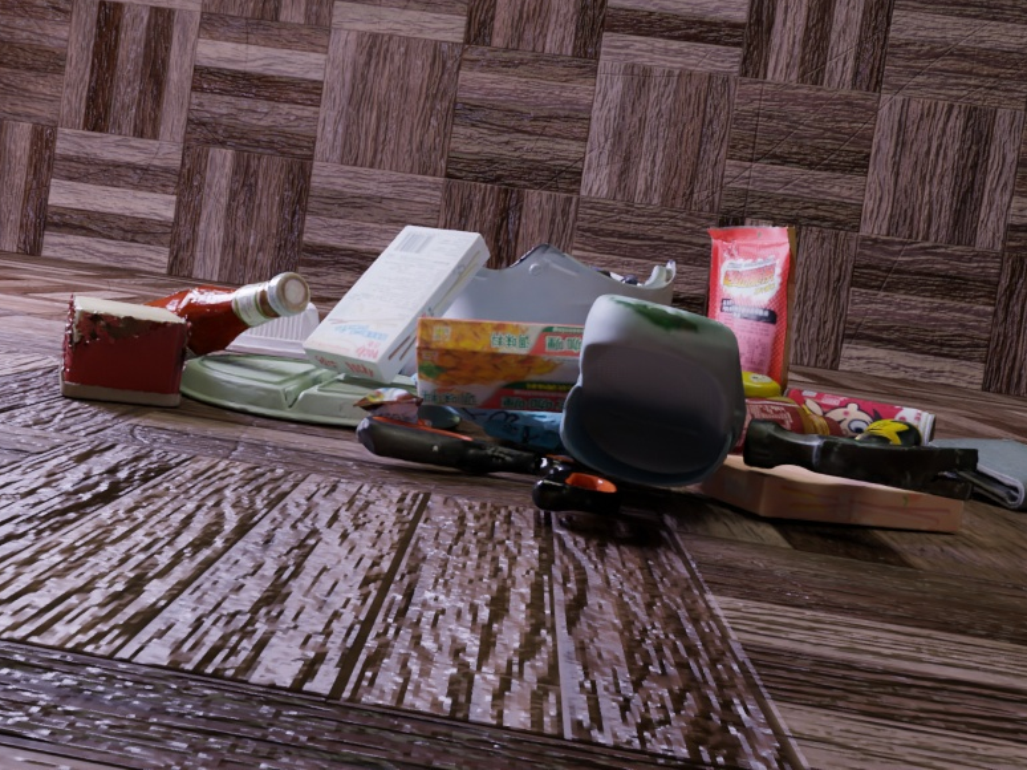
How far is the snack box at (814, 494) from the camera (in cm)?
79.1
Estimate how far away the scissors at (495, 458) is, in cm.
74.4
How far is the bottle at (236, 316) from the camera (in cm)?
101.0
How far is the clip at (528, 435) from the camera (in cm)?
80.3
